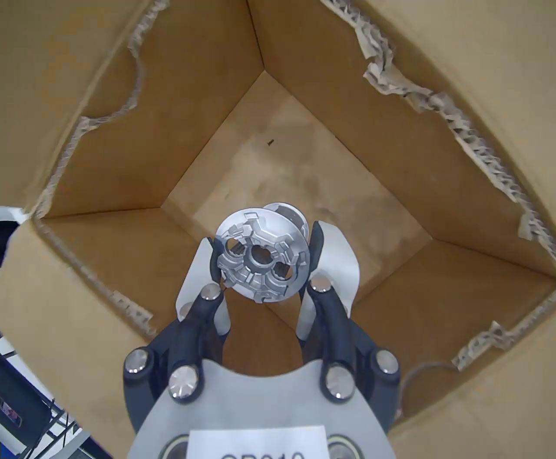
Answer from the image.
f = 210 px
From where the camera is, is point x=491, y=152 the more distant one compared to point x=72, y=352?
No.
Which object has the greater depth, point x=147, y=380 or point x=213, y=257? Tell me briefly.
Given point x=147, y=380 and point x=213, y=257, the farther one from the lens is point x=213, y=257.
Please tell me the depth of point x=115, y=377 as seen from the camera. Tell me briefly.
Looking through the camera, point x=115, y=377 is about 152 mm away.
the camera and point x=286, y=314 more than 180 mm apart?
Yes.
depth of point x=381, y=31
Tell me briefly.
Relative to the camera, point x=381, y=31 sits at a depth of 99 mm.
